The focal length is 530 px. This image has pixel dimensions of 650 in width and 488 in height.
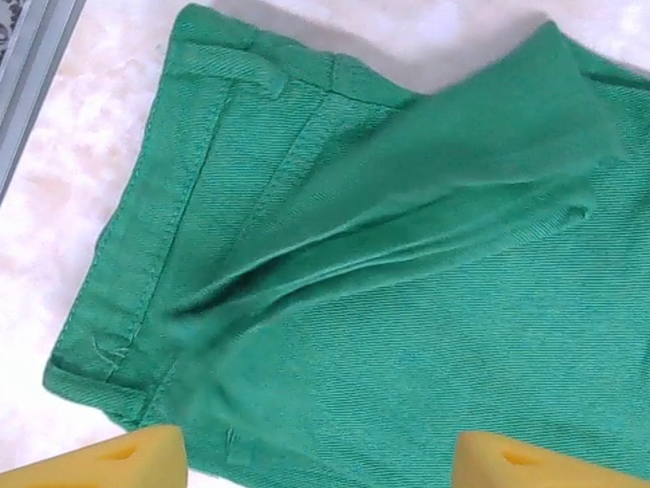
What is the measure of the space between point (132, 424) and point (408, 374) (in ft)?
0.46

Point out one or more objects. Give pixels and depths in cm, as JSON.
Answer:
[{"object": "waistband", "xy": [145, 244], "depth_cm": 26.8}]

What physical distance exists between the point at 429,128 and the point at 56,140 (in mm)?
199

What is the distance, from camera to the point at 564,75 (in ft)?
0.82

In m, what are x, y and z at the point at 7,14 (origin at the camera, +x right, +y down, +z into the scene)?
(-0.198, -0.143, 0.328)

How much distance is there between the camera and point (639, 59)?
0.850 feet

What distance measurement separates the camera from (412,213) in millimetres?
250

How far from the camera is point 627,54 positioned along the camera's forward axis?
0.852ft

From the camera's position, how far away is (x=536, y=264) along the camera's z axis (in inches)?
9.81

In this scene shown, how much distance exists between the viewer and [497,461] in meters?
0.08

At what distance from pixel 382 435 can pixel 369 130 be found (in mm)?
149

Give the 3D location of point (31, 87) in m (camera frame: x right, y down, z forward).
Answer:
(-0.180, -0.096, 0.321)

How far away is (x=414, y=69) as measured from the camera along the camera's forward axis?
0.883 ft

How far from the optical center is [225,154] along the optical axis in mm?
264

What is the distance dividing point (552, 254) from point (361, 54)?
13.7cm
